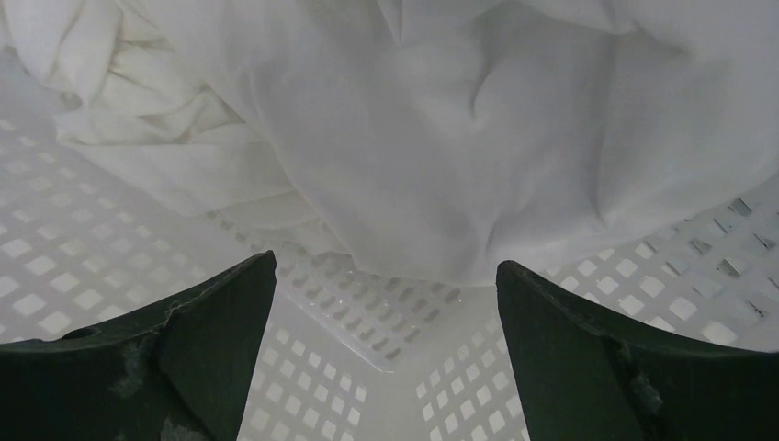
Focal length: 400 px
Tell me: left or right, which way does the white cloth seen at 496,130 have to move in this photo to be in line with the gripper? Answer in JSON. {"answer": "left"}
Judging by the image, which way, down or up, should the white basket seen at 382,363 go to reach the white cloth seen at 496,130? Answer in JSON. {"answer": "up"}
If the gripper picked up the white cloth seen at 496,130, would it bring it closer to the camera or farther from the camera to place it at the white basket seen at 382,363? Answer in JSON. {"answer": "farther"}
